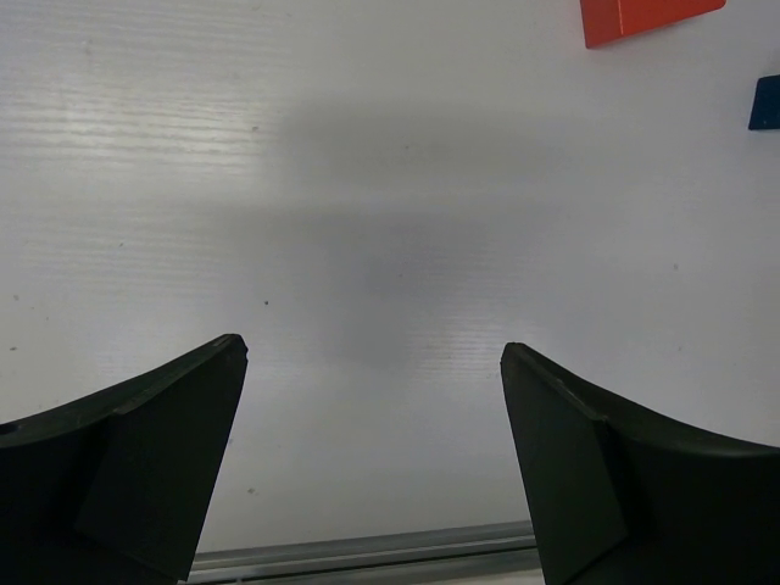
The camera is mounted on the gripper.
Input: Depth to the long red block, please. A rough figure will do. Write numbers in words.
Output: twenty-four centimetres
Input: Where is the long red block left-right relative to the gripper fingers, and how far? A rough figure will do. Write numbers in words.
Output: right twelve centimetres
